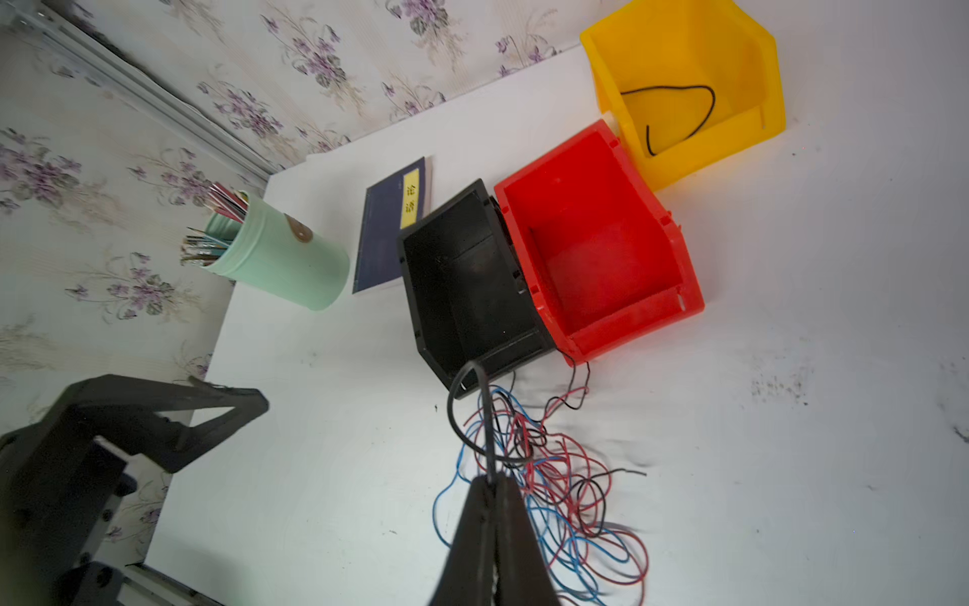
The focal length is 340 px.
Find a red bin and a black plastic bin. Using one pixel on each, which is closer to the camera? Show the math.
Red bin: pixel (597, 238), depth: about 36.5 cm
Black plastic bin: pixel (469, 297), depth: about 41.4 cm
Compare the depths: 36.5 < 41.4
Answer: red bin
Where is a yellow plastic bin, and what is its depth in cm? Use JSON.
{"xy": [681, 57], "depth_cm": 38.9}
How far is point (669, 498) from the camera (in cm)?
26.9
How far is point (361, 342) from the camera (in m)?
0.48
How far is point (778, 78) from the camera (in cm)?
27.8
